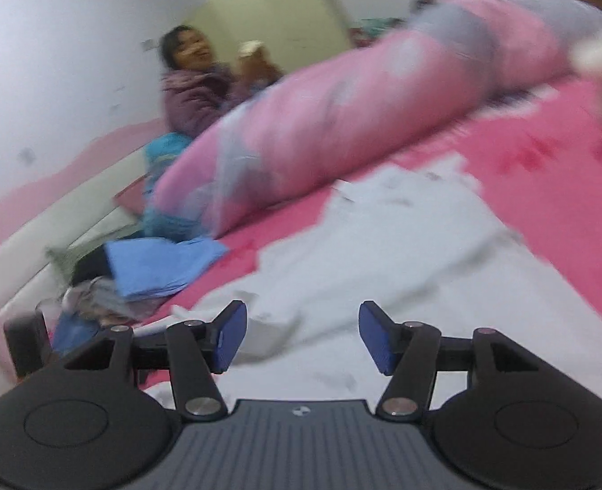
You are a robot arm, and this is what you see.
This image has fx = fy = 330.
**Question:** Out of the blue garment located at (x=161, y=266) and the point at (x=582, y=247), which one is the farther away?
a. the point at (x=582, y=247) b. the blue garment located at (x=161, y=266)
**Answer:** b. the blue garment located at (x=161, y=266)

**Question:** Ranking the point at (x=62, y=198) and the point at (x=314, y=386) by distance from the camera, which comes out farther?
a. the point at (x=62, y=198) b. the point at (x=314, y=386)
**Answer:** a. the point at (x=62, y=198)

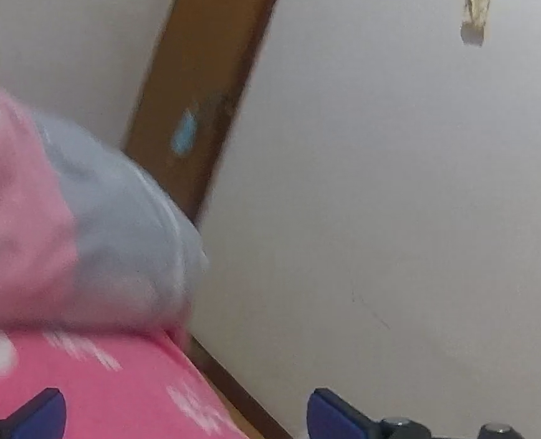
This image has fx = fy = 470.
**Question:** Out of the point at (x=53, y=347) and the pink bedsheet located at (x=83, y=422), which one is the farther away?
a. the point at (x=53, y=347) b. the pink bedsheet located at (x=83, y=422)
**Answer:** a. the point at (x=53, y=347)

**Question:** Ranking the point at (x=134, y=8) and the point at (x=327, y=104) by distance from the camera, which comes out farther?
a. the point at (x=134, y=8) b. the point at (x=327, y=104)
**Answer:** a. the point at (x=134, y=8)

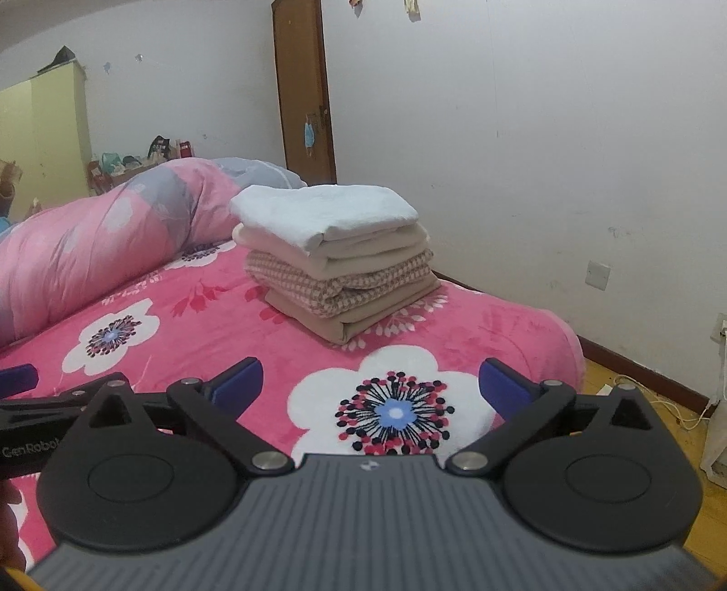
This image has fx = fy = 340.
**Question:** Out of the point at (x=342, y=245) and the wooden floor located at (x=598, y=374), which one is the farther away?
a. the wooden floor located at (x=598, y=374) b. the point at (x=342, y=245)
**Answer:** a. the wooden floor located at (x=598, y=374)

**Question:** Ranking the point at (x=331, y=390) and the point at (x=479, y=41) by distance from the camera, which comes out farther?
a. the point at (x=331, y=390) b. the point at (x=479, y=41)
**Answer:** b. the point at (x=479, y=41)

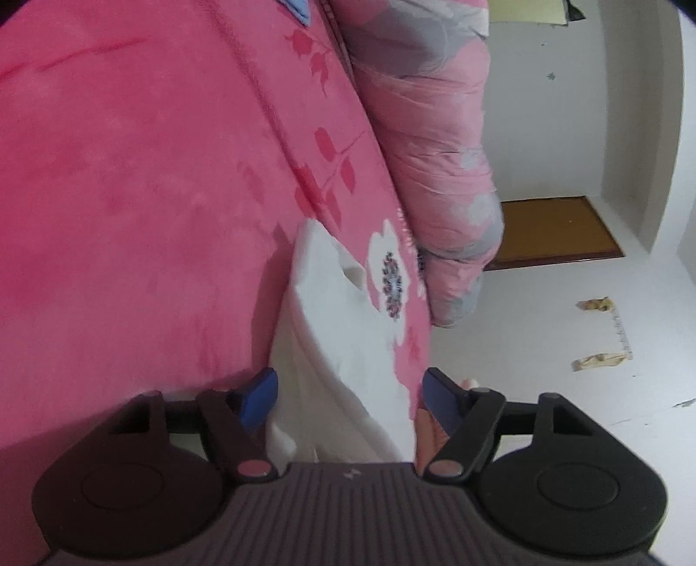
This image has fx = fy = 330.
**Question:** Out of the point at (x=206, y=193) and the brown door located at (x=552, y=236), which one is the farther away?
a. the brown door located at (x=552, y=236) b. the point at (x=206, y=193)
**Answer:** a. the brown door located at (x=552, y=236)

**Question:** Ranking the point at (x=237, y=170) and the point at (x=338, y=156) by distance from the camera, which comes out farther?
a. the point at (x=338, y=156) b. the point at (x=237, y=170)
**Answer:** a. the point at (x=338, y=156)

